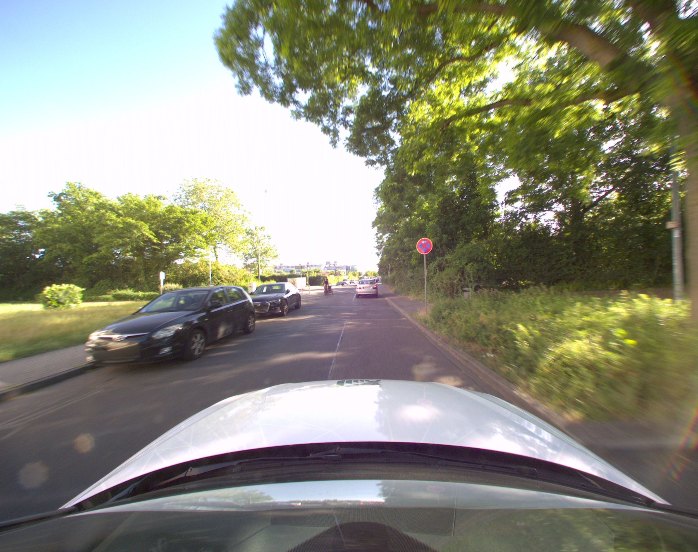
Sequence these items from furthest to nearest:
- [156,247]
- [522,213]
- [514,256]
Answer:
[156,247]
[514,256]
[522,213]

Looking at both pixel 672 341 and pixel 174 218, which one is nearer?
pixel 672 341

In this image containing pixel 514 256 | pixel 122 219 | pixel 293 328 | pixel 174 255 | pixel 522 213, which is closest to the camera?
pixel 293 328

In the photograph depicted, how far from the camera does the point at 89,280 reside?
3087cm

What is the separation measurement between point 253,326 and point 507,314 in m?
6.82

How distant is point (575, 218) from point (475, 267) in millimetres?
9172

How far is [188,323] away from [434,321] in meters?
6.32

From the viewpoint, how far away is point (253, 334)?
7.92 metres

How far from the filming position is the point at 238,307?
7.53 metres

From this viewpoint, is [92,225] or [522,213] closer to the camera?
[522,213]

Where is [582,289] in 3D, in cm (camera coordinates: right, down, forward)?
(1230, 69, 1392)

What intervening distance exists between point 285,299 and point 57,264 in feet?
134

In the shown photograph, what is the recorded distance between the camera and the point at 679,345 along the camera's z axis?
3.02 meters

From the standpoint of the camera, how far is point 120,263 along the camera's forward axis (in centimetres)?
3225

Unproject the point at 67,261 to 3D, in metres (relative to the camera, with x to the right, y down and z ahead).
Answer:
(-36.22, -1.90, 35.89)

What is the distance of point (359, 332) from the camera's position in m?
7.59

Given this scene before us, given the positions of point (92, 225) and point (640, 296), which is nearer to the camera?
point (640, 296)

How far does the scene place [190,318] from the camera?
216 inches

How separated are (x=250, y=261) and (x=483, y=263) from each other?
44.4 m

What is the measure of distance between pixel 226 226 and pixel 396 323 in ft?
103

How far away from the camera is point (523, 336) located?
14.2 ft

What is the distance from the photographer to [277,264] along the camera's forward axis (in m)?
50.5

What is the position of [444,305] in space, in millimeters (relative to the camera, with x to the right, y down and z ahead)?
(2847, 868, 7944)
